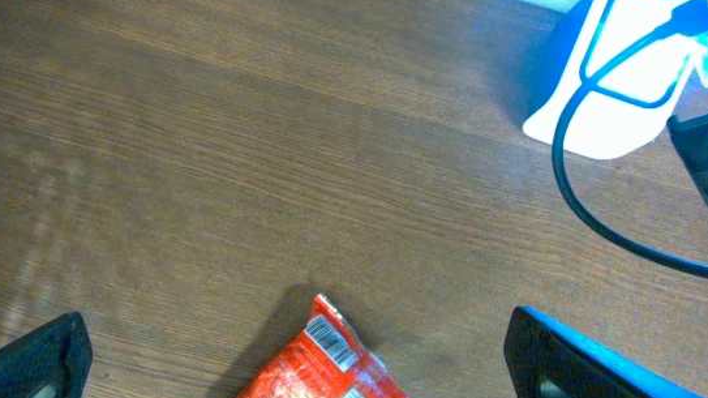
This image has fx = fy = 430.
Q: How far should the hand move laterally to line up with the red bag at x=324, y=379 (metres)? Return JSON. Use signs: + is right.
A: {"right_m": 0.016}
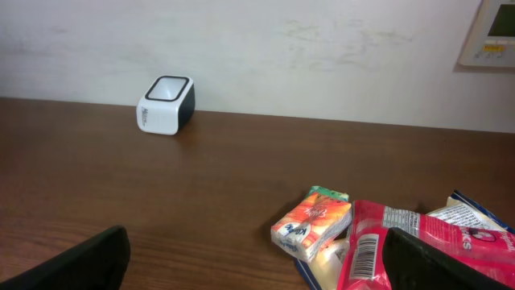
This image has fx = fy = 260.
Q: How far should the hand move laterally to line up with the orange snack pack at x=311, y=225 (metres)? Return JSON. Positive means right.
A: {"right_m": 0.055}
